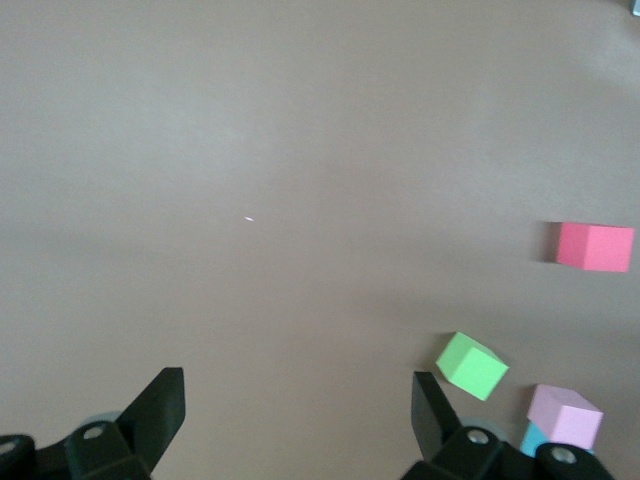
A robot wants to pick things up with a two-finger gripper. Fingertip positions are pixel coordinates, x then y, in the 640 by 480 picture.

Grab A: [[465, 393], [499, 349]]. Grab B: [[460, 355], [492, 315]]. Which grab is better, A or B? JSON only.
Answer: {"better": "A", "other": "finger_hits_object"}

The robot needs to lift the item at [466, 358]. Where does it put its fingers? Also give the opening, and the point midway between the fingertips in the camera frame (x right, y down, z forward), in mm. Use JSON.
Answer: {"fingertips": [[439, 373], [496, 348]], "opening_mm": 90, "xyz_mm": [212, 172, 566]}

